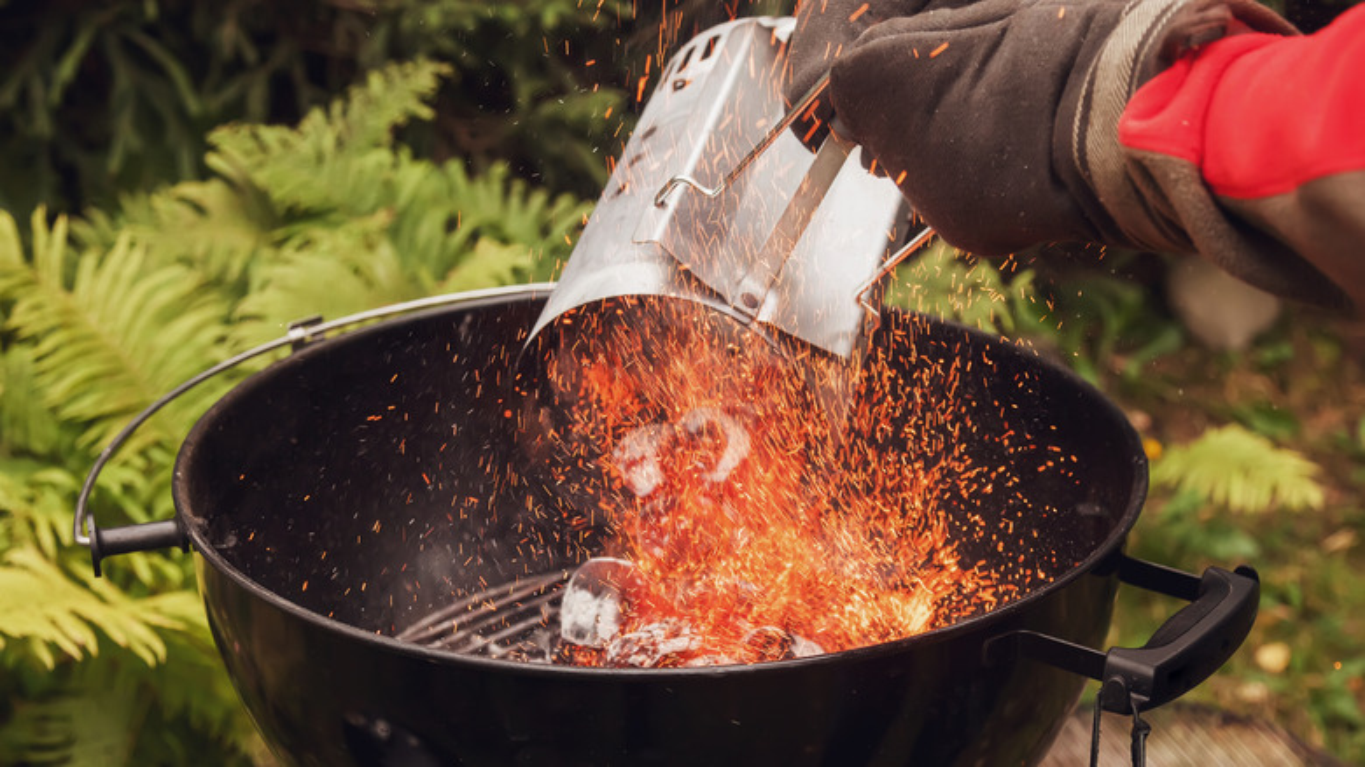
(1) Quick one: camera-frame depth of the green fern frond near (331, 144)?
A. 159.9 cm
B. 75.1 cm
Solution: A
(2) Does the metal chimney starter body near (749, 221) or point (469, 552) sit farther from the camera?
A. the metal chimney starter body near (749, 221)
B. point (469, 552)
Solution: B
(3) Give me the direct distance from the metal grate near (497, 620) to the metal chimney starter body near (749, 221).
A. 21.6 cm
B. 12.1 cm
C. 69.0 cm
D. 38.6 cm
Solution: D
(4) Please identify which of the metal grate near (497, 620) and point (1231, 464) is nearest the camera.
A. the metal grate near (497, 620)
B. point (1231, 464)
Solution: A
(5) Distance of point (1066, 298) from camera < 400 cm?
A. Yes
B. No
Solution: A
